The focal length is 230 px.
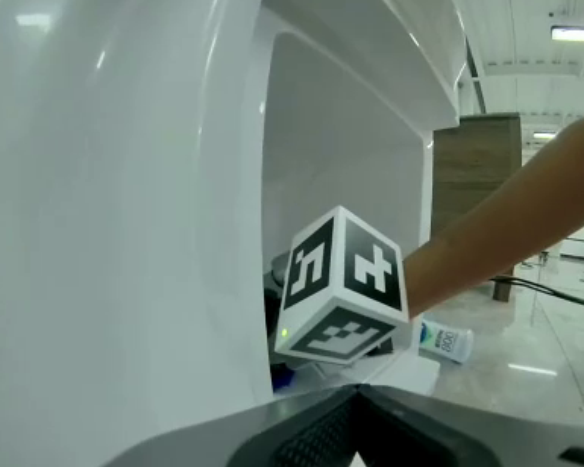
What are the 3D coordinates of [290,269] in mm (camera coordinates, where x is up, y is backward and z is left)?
(-25, -163, 1)

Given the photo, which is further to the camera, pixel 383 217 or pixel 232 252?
pixel 383 217

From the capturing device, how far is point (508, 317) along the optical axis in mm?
476

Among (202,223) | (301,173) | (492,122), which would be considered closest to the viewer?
(202,223)

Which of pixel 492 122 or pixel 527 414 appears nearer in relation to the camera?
pixel 527 414

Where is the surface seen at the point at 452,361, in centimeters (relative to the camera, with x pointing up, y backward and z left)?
(-24.3, -32.2, -30.2)

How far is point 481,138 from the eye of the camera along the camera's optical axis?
718mm

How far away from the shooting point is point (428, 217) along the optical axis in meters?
0.28

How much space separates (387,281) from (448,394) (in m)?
0.30

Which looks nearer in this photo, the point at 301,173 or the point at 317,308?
the point at 317,308

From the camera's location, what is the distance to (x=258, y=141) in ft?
0.39

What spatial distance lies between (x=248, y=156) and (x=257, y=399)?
0.13m

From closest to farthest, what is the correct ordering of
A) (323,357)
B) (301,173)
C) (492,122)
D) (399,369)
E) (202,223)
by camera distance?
(202,223) → (323,357) → (399,369) → (301,173) → (492,122)

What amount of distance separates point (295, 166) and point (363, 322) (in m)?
0.27

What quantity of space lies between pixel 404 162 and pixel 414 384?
30.0 centimetres

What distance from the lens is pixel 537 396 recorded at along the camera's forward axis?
0.17 meters

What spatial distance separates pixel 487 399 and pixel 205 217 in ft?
1.39

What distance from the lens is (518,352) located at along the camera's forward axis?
295 millimetres

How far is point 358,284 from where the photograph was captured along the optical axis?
11.4cm

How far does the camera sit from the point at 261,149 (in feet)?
0.39

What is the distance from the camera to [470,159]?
2.482 ft

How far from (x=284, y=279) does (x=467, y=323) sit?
61.9 cm

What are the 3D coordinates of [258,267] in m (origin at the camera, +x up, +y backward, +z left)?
(-0.017, -0.118, 0.017)
